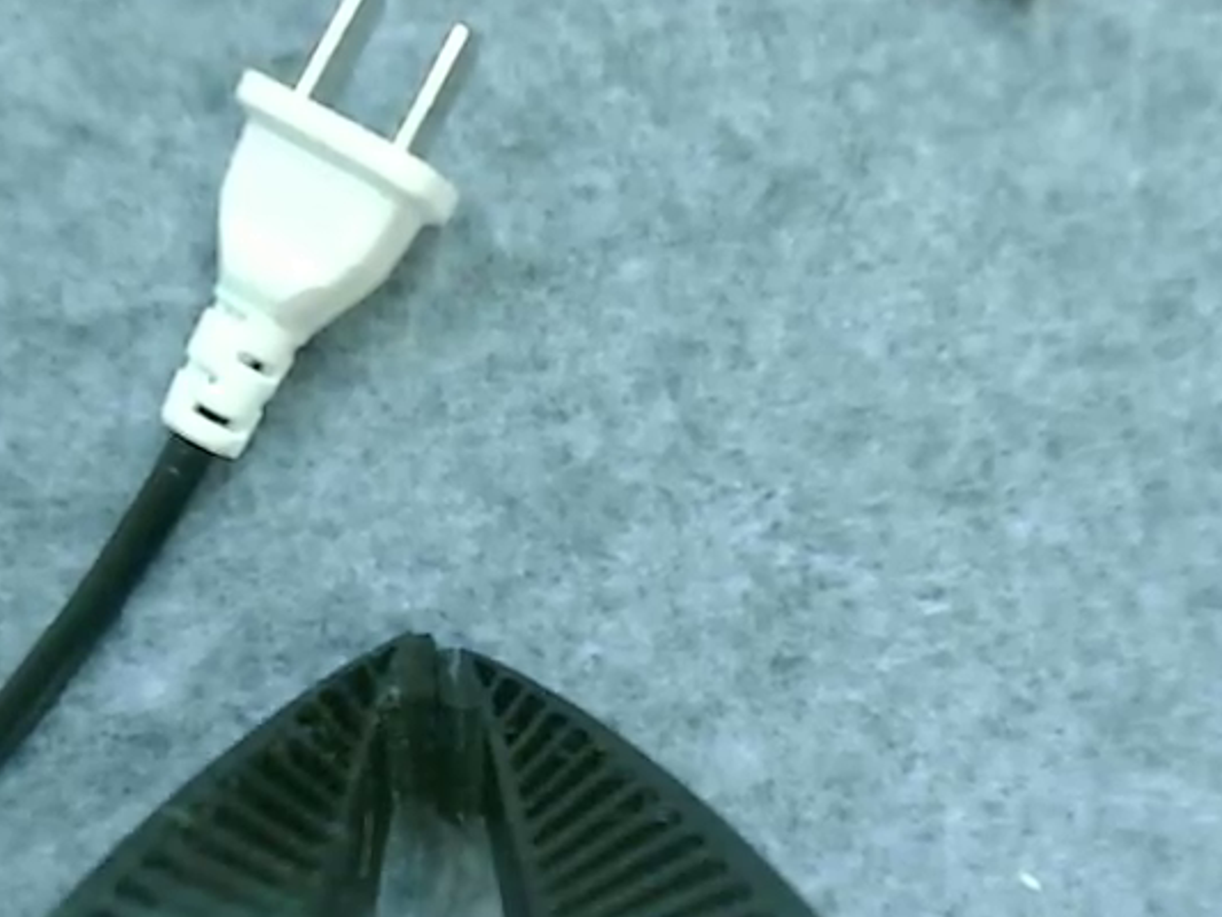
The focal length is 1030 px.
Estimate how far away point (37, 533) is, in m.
0.118
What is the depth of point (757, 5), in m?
0.124
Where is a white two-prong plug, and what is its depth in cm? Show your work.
Location: (324, 198)
Endpoints: (221, 200), (409, 244)
Apparent size = √((409 - 221)² + (244 - 200)²) = 193 px
Real size ≈ 2.0 cm
Depth = focal length × real size / apparent size = 1030 × 2.0 / 193 = 10.7 cm
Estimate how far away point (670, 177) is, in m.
0.122
